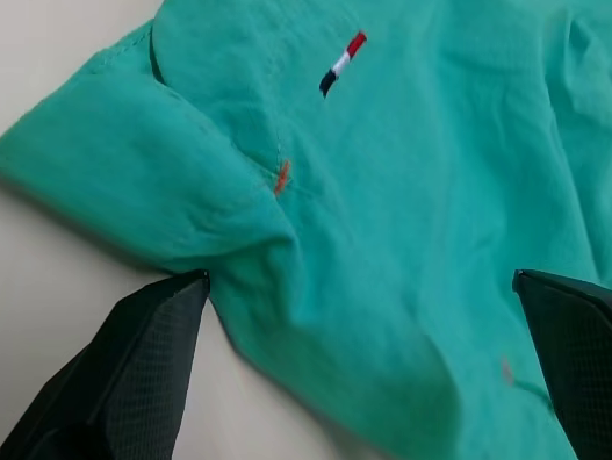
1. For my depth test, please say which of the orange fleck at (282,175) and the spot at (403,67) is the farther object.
The spot at (403,67).
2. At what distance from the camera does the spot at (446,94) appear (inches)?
6.4 inches.
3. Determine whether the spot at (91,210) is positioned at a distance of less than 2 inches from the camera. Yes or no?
No.
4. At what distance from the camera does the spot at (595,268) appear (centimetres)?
18.6 centimetres.
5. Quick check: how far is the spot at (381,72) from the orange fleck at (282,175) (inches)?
2.4 inches.
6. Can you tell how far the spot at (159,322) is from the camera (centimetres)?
7.3 centimetres.
